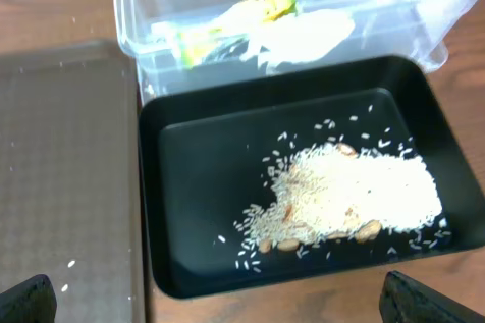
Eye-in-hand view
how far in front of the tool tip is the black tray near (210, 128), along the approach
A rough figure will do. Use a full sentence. The approach-axis offset between the TCP and the black tray near (210, 128) is 263 mm.
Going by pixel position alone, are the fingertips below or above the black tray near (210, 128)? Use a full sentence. The fingertips appear below the black tray near (210, 128) in the shot.
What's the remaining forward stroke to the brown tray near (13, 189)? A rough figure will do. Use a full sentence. Projected onto the approach axis, the distance from the fingertips to the brown tray near (13, 189) comes to 229 mm.
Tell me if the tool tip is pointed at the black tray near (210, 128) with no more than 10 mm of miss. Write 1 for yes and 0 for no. 0
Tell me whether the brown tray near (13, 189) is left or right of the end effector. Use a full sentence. Relative to the gripper, the brown tray near (13, 189) is on the left.
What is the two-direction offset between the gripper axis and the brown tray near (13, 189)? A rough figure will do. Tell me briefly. The gripper should go 203 mm left and 75 mm down.
